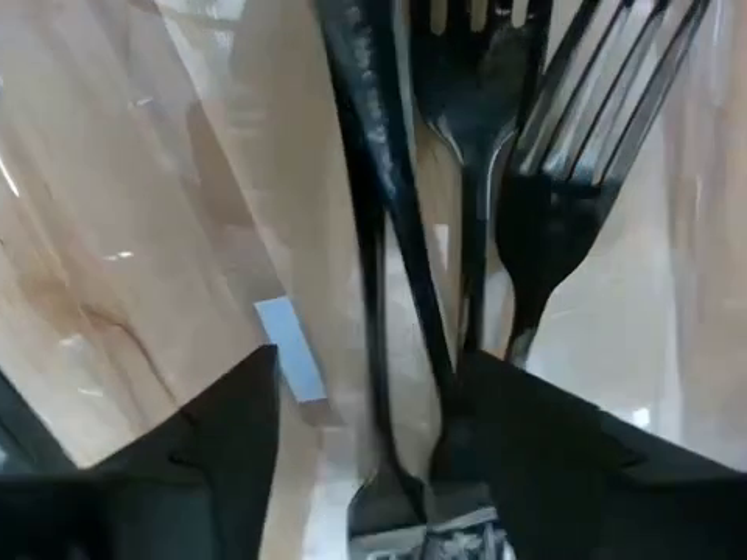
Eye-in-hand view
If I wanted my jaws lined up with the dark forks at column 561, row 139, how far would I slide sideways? Right 1.2in.
